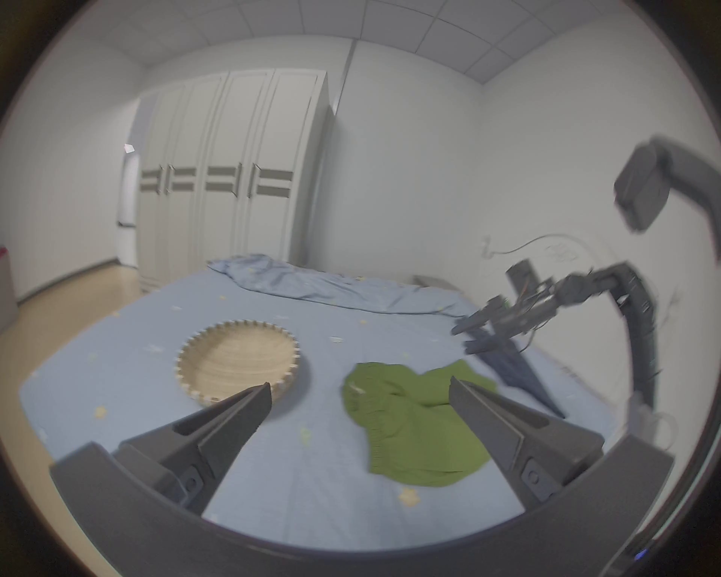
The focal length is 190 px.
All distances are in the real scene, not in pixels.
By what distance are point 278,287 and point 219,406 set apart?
2.994 ft

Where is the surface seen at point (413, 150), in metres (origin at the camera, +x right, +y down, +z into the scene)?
(0.518, -1.353, 1.624)

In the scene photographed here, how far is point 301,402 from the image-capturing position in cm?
37.8

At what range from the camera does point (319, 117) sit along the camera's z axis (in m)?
1.188

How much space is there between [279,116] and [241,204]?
685 millimetres

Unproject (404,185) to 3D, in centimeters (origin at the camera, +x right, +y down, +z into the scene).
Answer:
(43.7, -101.7, 174.0)

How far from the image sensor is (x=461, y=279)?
68.79 inches

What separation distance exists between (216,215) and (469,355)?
178.0 centimetres

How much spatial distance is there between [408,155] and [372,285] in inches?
56.59

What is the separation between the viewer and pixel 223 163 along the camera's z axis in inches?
42.21

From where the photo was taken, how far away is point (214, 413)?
0.053 metres

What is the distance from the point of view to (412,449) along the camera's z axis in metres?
0.274

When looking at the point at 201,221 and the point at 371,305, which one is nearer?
the point at 371,305

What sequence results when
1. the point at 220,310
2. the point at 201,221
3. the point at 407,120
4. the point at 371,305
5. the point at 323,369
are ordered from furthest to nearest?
1. the point at 407,120
2. the point at 201,221
3. the point at 371,305
4. the point at 220,310
5. the point at 323,369

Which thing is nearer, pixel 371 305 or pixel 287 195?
pixel 371 305

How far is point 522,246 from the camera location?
41.89 inches

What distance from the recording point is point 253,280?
2.911 feet

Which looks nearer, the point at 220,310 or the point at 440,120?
the point at 220,310

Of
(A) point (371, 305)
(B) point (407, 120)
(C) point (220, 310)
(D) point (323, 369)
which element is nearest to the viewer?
(D) point (323, 369)

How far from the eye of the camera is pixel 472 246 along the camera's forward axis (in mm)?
1627

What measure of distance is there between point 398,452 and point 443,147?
2.328 m

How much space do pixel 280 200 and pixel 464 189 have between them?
1817 millimetres

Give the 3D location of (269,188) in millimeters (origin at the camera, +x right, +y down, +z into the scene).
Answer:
(-632, -701, 1188)
